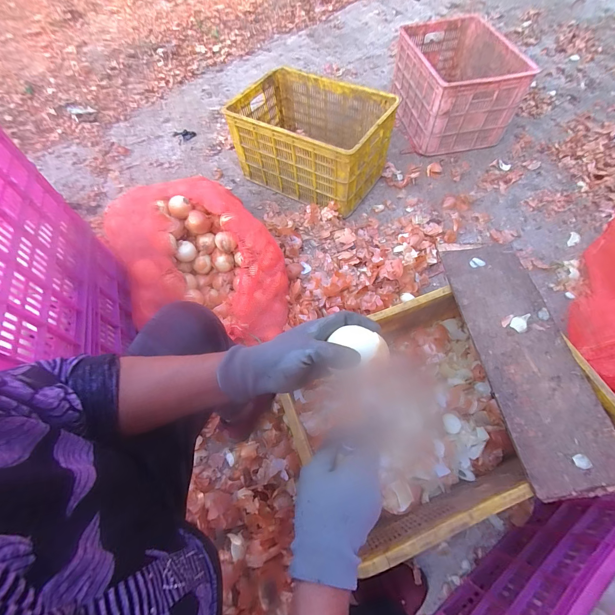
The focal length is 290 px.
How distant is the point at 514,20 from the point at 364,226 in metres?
1.848

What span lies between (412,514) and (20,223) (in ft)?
2.906

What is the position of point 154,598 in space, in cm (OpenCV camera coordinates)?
(-11.1, 21.0, 21.1)

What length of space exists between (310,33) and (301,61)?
34.3 centimetres

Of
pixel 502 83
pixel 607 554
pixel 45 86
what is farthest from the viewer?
pixel 45 86

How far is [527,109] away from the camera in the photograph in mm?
1314

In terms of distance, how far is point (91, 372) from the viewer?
0.300 meters

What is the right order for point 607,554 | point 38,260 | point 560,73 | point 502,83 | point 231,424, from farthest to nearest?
point 560,73 → point 502,83 → point 231,424 → point 38,260 → point 607,554

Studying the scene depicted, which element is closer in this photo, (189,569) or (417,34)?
(189,569)

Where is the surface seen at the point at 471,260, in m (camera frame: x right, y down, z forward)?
(0.353, -0.102, 0.629)

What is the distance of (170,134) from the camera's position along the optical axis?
4.578ft

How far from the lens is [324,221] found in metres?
1.081

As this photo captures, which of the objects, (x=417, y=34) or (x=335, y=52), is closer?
(x=417, y=34)

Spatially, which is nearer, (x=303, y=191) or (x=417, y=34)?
(x=303, y=191)

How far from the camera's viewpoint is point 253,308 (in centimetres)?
88.3

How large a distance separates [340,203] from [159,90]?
133.8cm

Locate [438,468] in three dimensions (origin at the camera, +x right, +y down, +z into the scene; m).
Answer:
(0.259, 0.317, 0.576)

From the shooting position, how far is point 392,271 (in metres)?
0.916

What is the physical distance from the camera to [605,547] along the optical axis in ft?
1.376

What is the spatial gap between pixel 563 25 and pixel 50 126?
2826mm

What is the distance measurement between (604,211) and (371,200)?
0.792m

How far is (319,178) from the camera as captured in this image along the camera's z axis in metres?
0.991

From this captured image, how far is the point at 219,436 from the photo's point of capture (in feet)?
2.488
